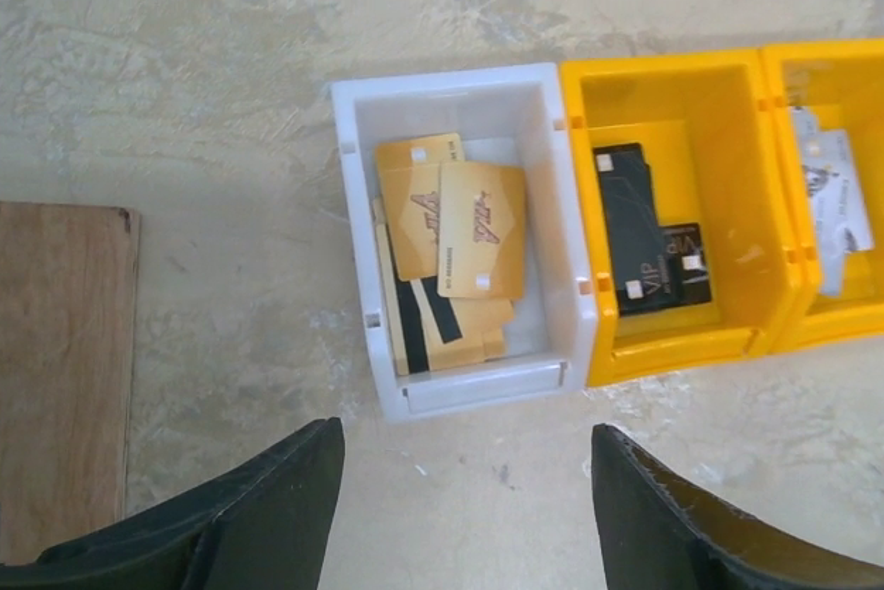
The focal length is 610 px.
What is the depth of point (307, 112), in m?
0.384
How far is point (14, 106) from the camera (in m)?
0.359
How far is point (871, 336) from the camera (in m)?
0.433
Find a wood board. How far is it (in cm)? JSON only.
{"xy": [10, 272], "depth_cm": 34.2}
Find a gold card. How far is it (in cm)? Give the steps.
Location: (481, 191)
Endpoints: (482, 163), (482, 297)
Span in pixels = 297 - 163 = 134 px
True span ≈ 8.4 cm
Depth = focal length × true span / span in pixels = 610 × 8.4 / 134 = 38.2 cm
